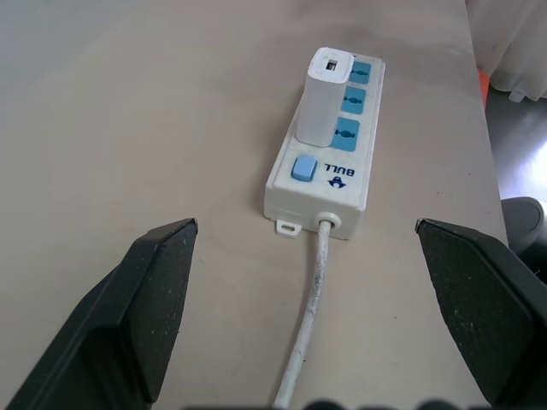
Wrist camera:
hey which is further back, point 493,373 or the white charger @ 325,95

The white charger @ 325,95

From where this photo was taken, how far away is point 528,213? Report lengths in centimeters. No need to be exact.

About 39 centimeters

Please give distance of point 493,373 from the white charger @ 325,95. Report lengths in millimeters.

About 147 millimeters

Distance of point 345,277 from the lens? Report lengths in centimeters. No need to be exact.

About 20 centimeters

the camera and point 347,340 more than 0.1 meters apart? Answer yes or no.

Yes

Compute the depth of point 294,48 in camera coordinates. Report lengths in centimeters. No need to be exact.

About 34 centimeters

